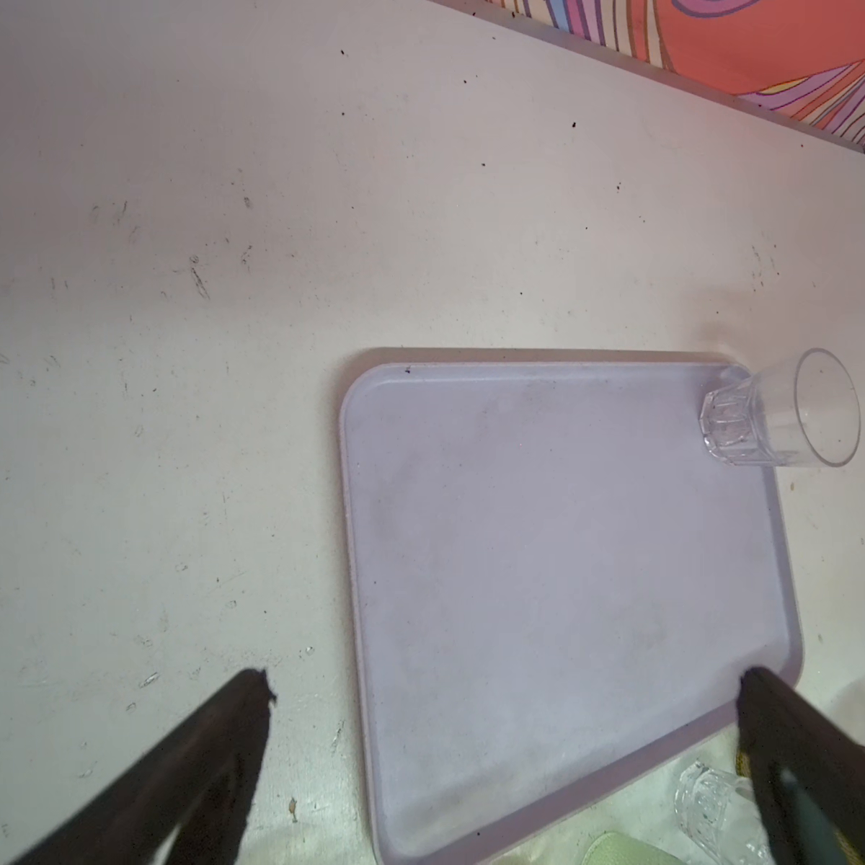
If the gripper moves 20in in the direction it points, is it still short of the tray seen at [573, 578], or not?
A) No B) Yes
A) No
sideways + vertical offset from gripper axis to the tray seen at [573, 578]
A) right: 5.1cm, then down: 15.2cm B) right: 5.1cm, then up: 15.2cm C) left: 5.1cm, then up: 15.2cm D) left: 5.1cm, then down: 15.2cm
A) right: 5.1cm, then down: 15.2cm
